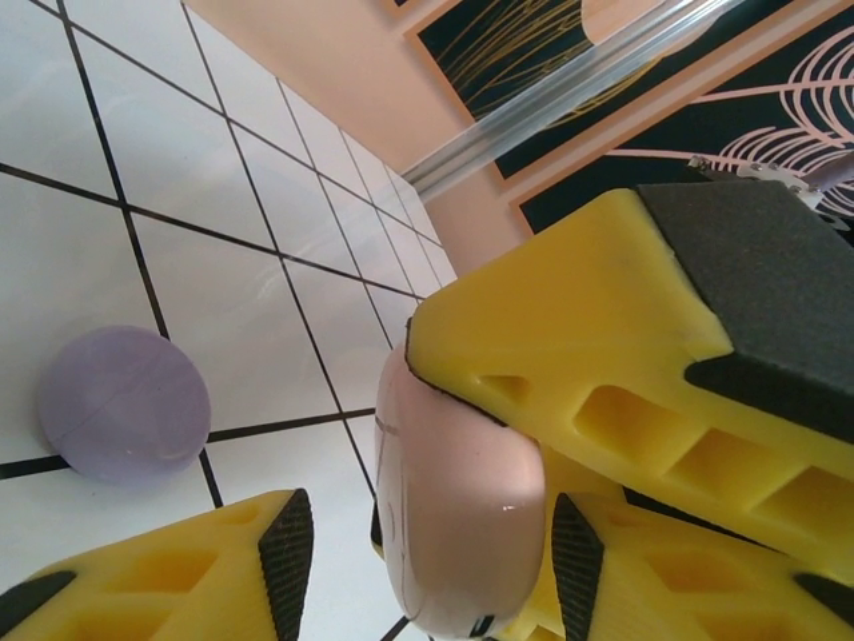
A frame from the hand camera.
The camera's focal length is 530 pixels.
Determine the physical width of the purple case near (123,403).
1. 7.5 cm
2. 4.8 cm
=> 2. 4.8 cm
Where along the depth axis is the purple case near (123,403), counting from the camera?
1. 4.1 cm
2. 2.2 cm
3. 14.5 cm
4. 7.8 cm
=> 3. 14.5 cm
